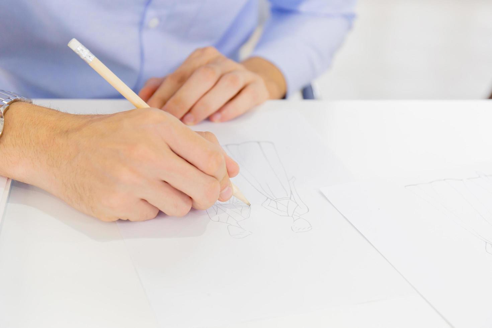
Q1. how long is the pencil seen at (124,90) actually, not in the image
Use cm. Tell me briefly.
A1. 17.0 centimeters, roughly.

Q2. How wide does the hand have to open to take the pencil seen at (124,90)? Use cm. Tell me briefly.
A2. Close to 0.7 centimeters.

